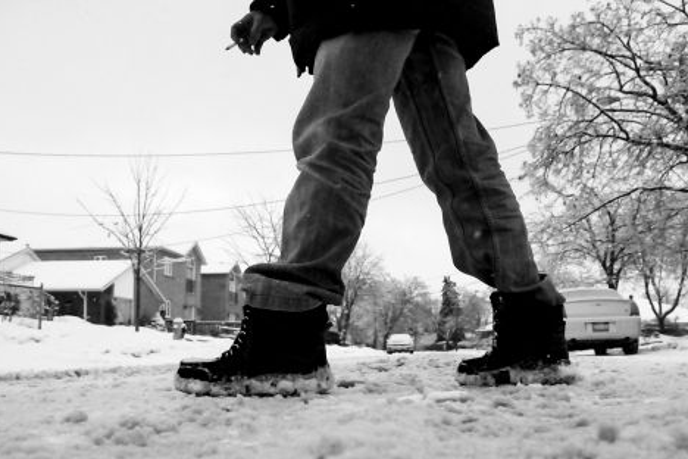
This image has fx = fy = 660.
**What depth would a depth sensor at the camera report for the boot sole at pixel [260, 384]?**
1.28 m

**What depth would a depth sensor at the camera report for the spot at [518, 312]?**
1.51 m

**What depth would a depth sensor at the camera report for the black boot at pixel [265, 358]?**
1.30 m

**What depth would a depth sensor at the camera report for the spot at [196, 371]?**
1.31 m

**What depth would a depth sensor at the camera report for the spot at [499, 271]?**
1.52 m

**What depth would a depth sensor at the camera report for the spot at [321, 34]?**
1.38 m

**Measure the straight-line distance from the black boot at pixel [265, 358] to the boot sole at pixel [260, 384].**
0.05 m

